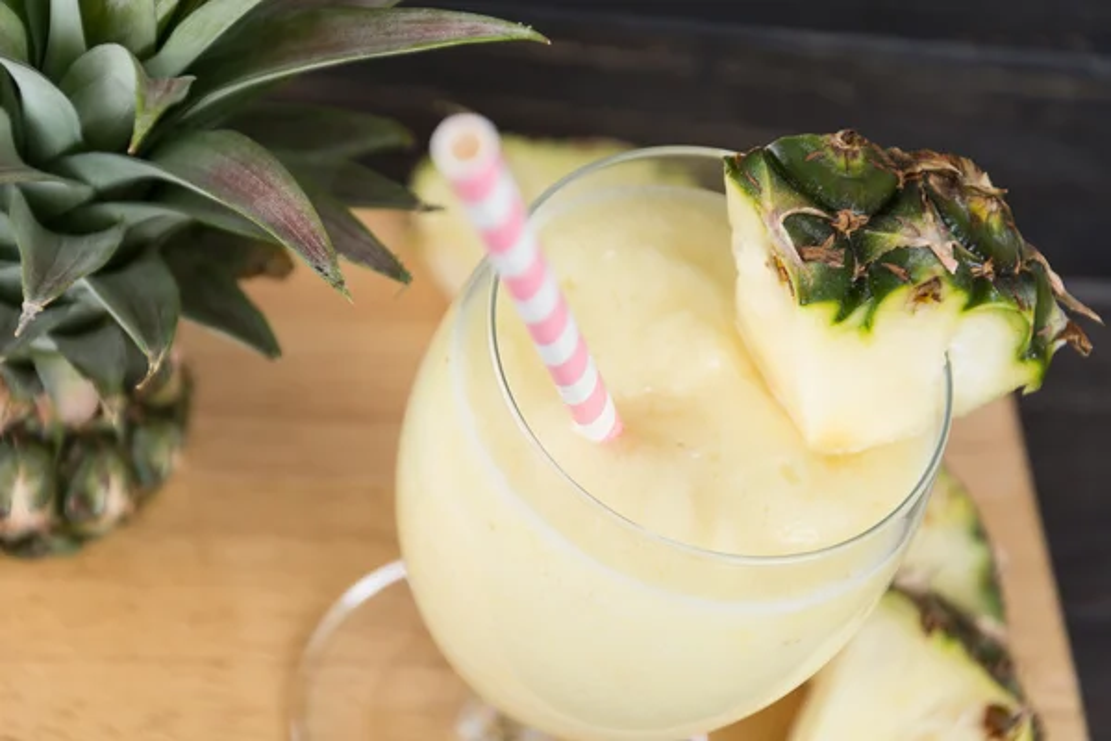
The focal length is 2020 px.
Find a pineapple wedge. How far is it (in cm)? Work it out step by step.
Pixel: (886, 288)
Opposite edges: (730, 202), (1045, 373)
Apparent size = sqrt((1045 - 730)^2 + (373 - 202)^2) = 358 px
Real size ≈ 6.1 cm
Depth = focal length * real size / apparent size = 2020 * 6.1 / 358 = 34.4 cm
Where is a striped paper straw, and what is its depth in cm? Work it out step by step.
Pixel: (523, 265)
Opposite edges: (449, 117), (604, 439)
Apparent size = sqrt((604 - 449)^2 + (439 - 117)^2) = 357 px
Real size ≈ 5.4 cm
Depth = focal length * real size / apparent size = 2020 * 5.4 / 357 = 30.6 cm
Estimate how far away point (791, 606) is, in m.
0.346
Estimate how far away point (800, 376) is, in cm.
34.8
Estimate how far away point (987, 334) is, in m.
0.353
